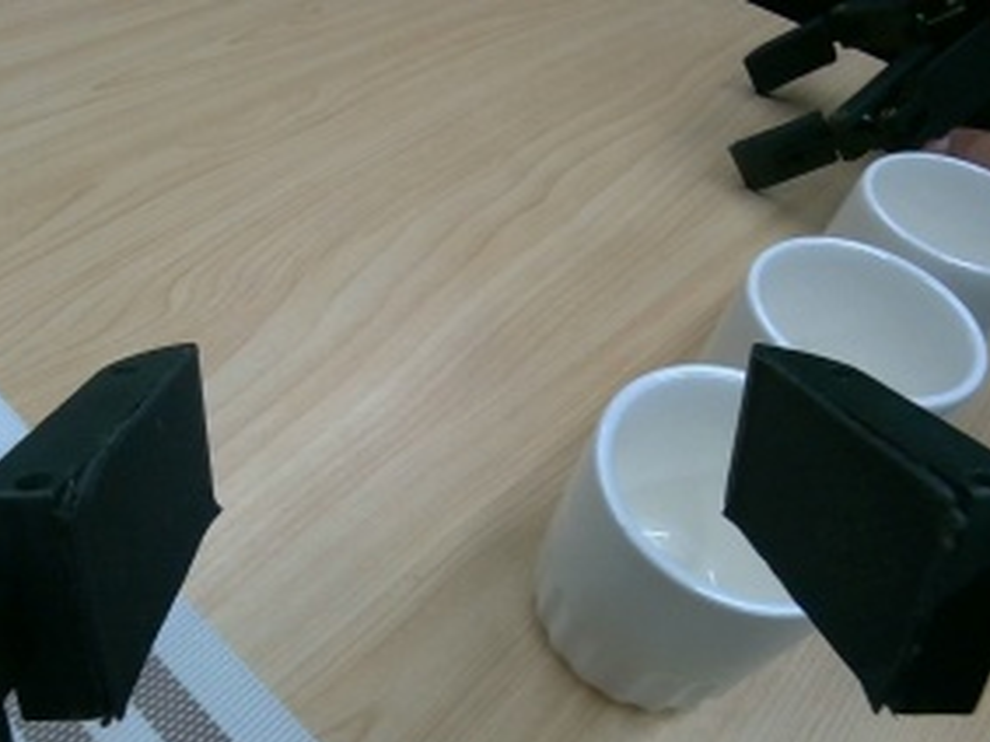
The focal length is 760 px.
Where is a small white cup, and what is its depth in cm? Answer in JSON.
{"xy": [837, 299], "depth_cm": 22.4}
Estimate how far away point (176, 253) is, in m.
0.287
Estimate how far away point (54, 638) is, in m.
0.071
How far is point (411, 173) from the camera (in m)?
0.333
